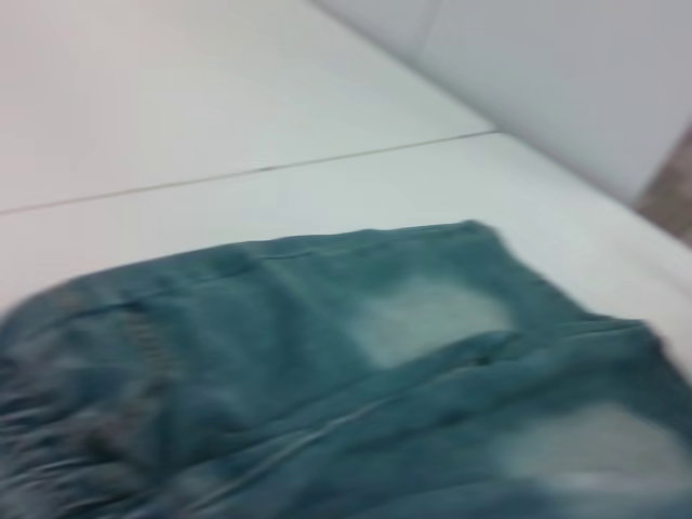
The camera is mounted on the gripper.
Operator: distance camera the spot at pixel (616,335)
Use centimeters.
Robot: 51.2cm.
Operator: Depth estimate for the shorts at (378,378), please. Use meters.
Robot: Looks like 0.403m.
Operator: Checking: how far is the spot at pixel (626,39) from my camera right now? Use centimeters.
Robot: Somewhere near 82.3cm.
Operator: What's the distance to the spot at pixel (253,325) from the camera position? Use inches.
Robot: Approximately 15.7in.
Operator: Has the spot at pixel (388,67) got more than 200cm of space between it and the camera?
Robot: No.
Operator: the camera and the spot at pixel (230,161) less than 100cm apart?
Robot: Yes.
